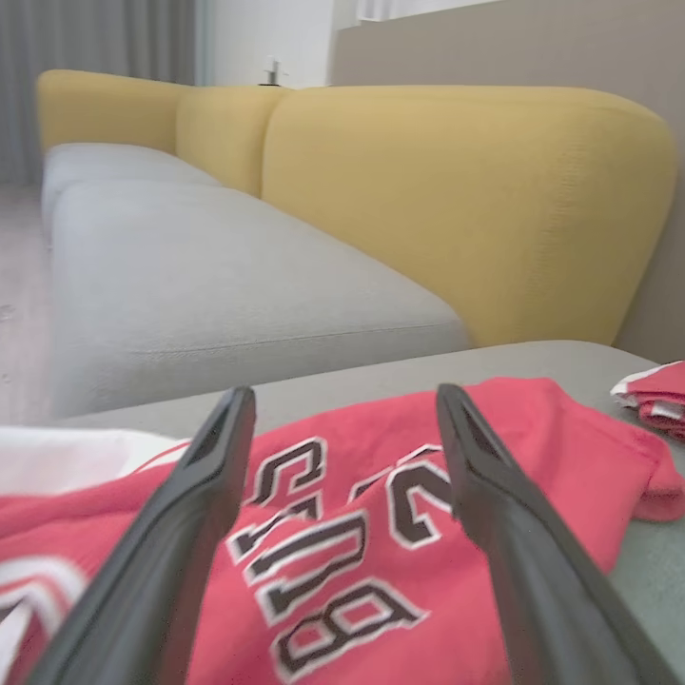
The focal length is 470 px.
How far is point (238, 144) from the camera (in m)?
1.579
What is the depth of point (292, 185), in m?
1.307
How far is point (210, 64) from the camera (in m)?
2.746
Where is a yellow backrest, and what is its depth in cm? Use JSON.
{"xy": [497, 186], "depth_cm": 71.3}
